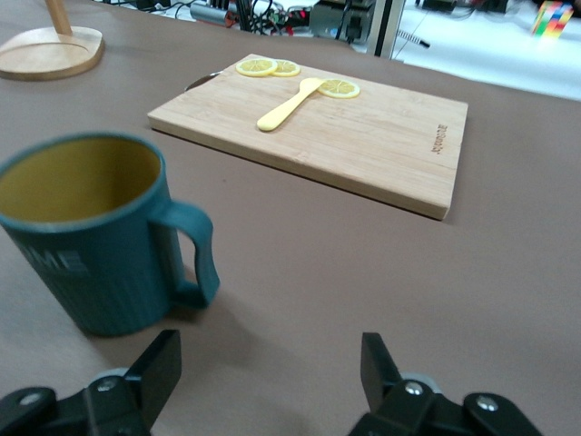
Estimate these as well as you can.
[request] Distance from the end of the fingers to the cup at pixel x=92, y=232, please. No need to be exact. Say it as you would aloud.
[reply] Ten centimetres.
